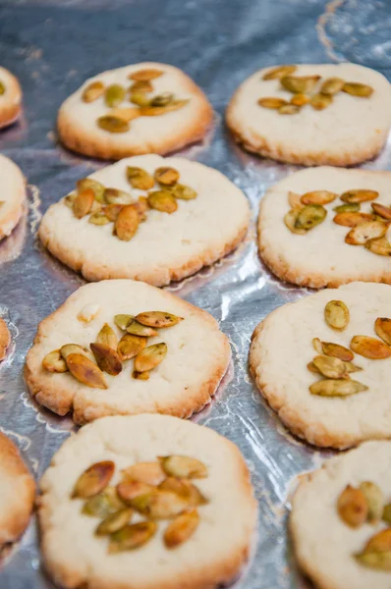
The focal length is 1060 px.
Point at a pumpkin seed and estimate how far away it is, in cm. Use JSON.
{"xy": [337, 388], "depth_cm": 25.1}
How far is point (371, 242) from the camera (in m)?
0.29
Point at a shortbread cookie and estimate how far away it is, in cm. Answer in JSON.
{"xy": [159, 222], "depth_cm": 29.5}
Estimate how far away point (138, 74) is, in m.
0.35
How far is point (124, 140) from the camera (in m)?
0.32
